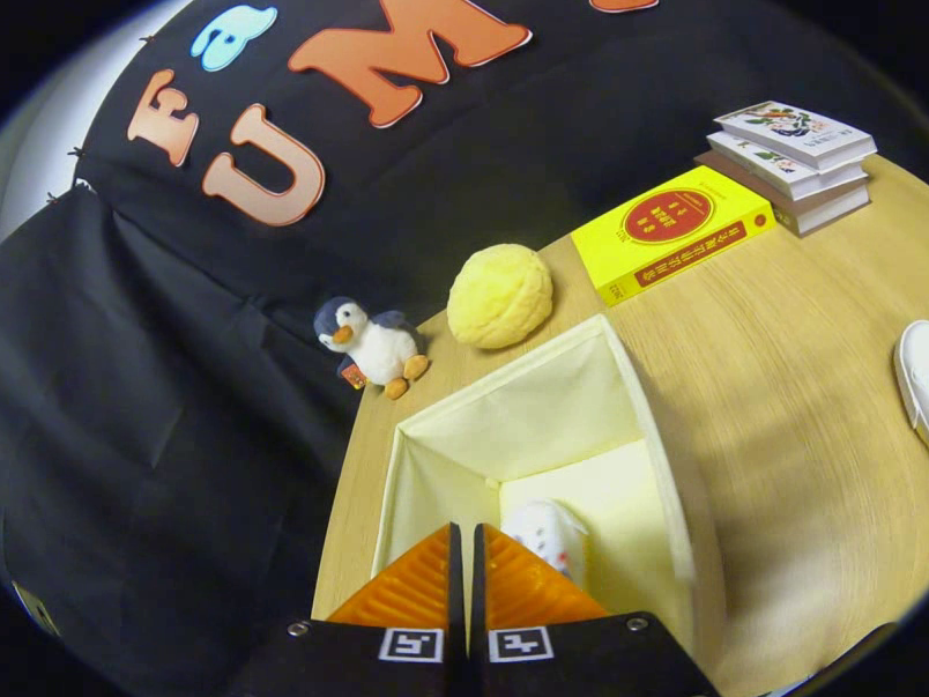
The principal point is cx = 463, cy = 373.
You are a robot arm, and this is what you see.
Assuming the axes x right, y up, z forward, what is the location of the yellow book in centimetres relative to the camera? (29.3, 23.3, 39.3)
